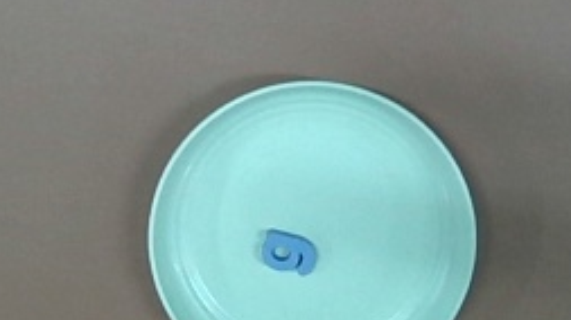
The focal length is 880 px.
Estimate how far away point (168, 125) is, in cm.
55.1
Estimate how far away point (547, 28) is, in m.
0.542
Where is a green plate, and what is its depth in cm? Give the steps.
Position in the image: (312, 217)
Edges: (150, 238), (475, 238)
Apparent size = 475 - 150 = 325 px
Physical size ≈ 19.9 cm
Depth = focal length × physical size / apparent size = 880 × 19.9 / 325 = 53.9 cm
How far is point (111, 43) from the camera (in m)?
0.545
